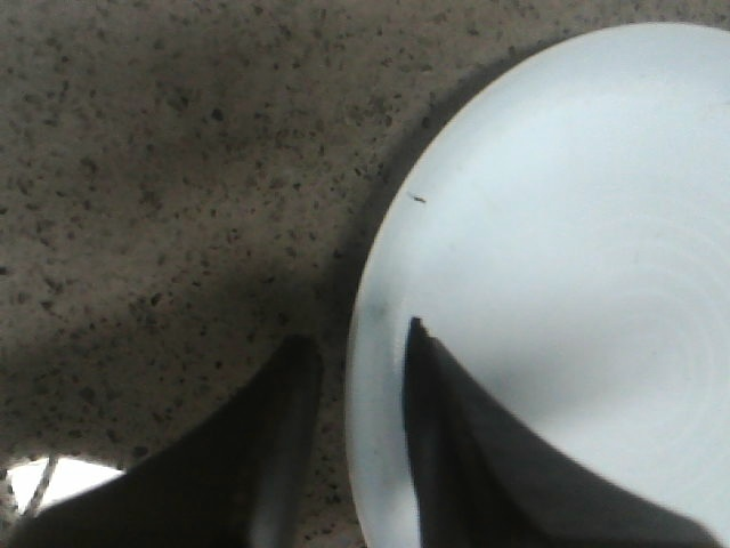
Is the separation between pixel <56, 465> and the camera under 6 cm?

no

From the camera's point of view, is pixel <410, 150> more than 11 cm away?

yes

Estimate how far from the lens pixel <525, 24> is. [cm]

I'd estimate 15.2 cm.

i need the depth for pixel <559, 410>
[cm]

Estimated at 15.0 cm.

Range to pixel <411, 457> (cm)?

Depth: 12.7 cm.

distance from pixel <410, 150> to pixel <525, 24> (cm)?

That's roughly 4.8 cm.

